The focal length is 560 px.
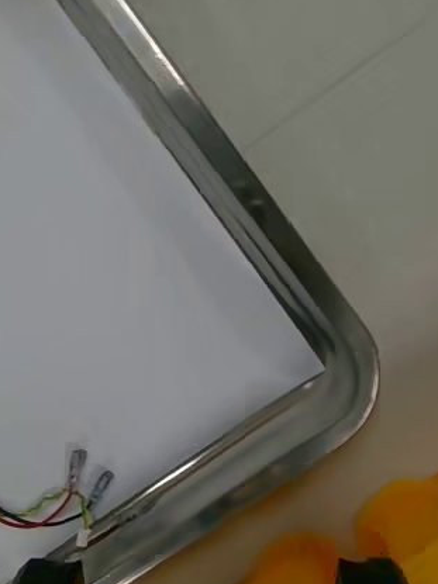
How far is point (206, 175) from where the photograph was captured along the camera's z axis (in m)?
0.262

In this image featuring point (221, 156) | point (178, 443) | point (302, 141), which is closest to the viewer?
point (221, 156)

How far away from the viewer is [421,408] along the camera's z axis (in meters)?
0.277

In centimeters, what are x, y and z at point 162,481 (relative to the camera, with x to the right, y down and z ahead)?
(-2.9, 9.8, 28.2)

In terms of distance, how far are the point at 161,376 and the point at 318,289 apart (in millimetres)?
91

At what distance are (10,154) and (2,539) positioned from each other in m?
0.201

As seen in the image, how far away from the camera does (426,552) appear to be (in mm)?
217

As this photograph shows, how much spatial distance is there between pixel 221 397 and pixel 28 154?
0.489 feet

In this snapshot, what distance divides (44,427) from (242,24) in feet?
0.709

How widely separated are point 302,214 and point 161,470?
0.147 meters

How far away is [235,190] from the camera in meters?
0.234

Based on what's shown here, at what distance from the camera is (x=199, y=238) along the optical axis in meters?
0.265

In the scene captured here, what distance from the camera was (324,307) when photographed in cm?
23.9

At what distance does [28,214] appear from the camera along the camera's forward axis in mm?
265

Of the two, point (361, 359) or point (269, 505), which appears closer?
point (361, 359)

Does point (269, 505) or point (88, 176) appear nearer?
point (88, 176)

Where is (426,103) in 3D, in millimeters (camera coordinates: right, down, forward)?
(94, -86, 256)

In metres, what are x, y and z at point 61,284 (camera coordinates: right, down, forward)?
(-0.077, -0.003, 0.269)

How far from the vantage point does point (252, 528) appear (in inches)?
11.32

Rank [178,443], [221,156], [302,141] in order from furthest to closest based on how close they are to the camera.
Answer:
[178,443]
[302,141]
[221,156]

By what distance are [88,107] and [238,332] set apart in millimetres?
127

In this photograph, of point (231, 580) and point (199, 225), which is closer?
point (199, 225)

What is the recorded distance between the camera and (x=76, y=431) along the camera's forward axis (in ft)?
0.919
